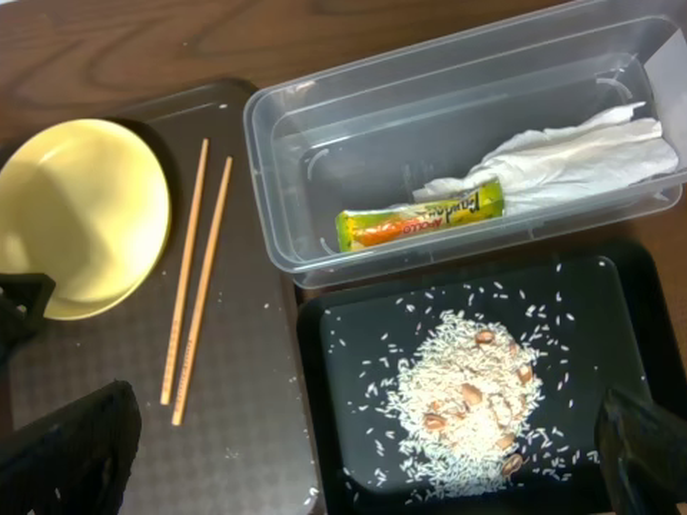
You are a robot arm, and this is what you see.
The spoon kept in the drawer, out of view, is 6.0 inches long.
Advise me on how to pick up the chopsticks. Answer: Close the gripper gently across their narrow width near the middle, since they are thin and can roll.
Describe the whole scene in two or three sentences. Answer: A wooden surface holds a brown tray on the left with a pale yellow bowl and two wooden chopsticks on it. At the upper right is a clear plastic container with a colorful green and yellow wrapper and a crumpled white tissue inside. Below it, a black tray holds a scattered pile of white grains mixed with several brown nut-like or bean-like pieces, and dark gripper parts show at the edges.
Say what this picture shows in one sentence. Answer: A yellow bowl, a pair of chopsticks, a clear plastic bin holding a candy wrapper and a crumpled white tissue, and a black tray with a pile of rice and some nuts or beans are laid out on a wooden table.
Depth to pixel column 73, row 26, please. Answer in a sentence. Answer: The range from the camera to pixel column 73, row 26 is 48.1 centimetres.
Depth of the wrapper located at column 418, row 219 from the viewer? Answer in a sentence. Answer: The distance between the camera and the wrapper located at column 418, row 219 comes out to 36.3 centimetres.
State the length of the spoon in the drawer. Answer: 6.0 inches
